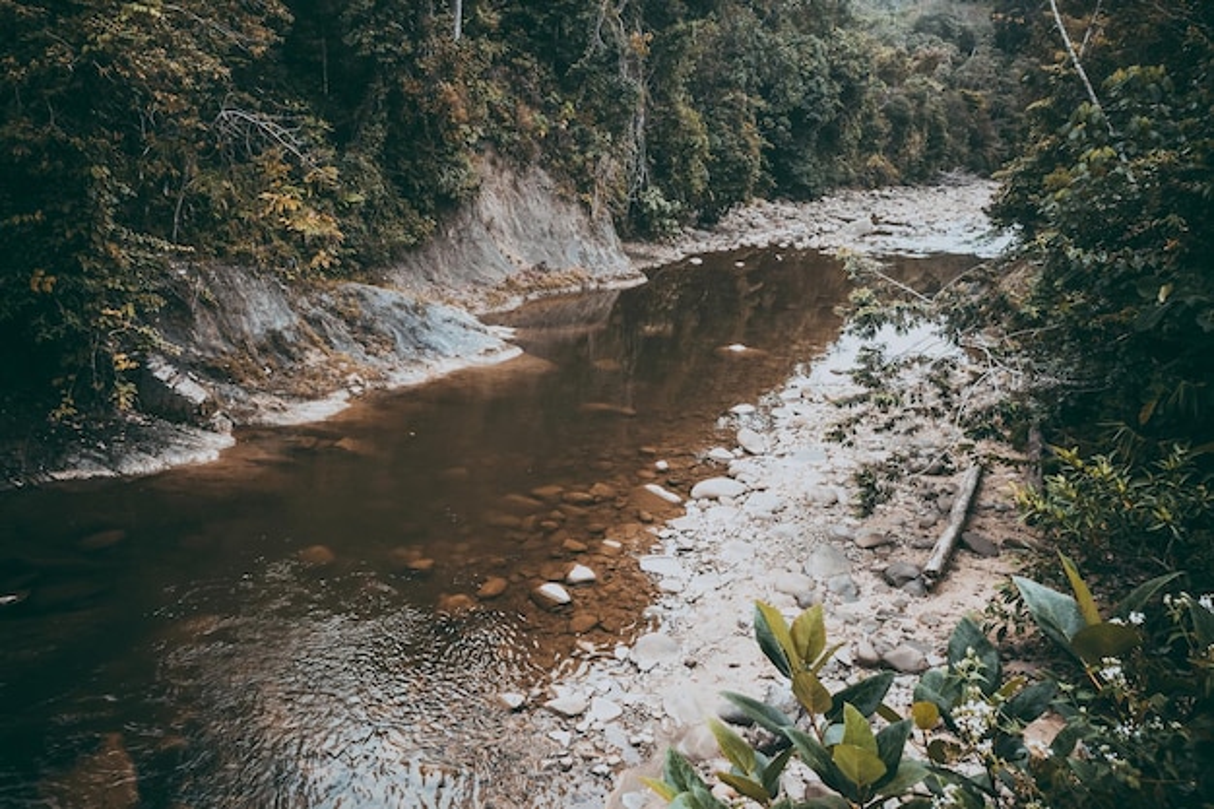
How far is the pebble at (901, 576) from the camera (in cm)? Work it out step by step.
Edge pixels: (881, 575), (921, 575)
True size ≈ 37.1 cm
Size in pixels = 921 − 881 = 40 px
Focal length ≈ 710 px
Distance = focal length × true size / size in pixels = 710 × 37.1 / 40 = 658.5 cm
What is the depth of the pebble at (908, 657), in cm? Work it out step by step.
Edge pixels: (881, 658), (927, 660)
True size ≈ 35.2 cm
Size in pixels = √((927 − 881)² + (660 − 658)²) = 46 px
Distance = focal length × true size / size in pixels = 710 × 35.2 / 46 = 543.3 cm
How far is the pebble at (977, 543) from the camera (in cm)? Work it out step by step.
Edge pixels: (961, 535), (998, 554)
True size ≈ 41.1 cm
Size in pixels = √((998 − 961)² + (554 − 535)²) = 42 px
Distance = focal length × true size / size in pixels = 710 × 41.1 / 42 = 694.8 cm
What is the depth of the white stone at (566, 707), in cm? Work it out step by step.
Edge pixels: (543, 706), (589, 705)
True size ≈ 34.7 cm
Size in pixels = √((589 − 543)² + (706 − 705)²) = 46 px
Distance = focal length × true size / size in pixels = 710 × 34.7 / 46 = 535.6 cm
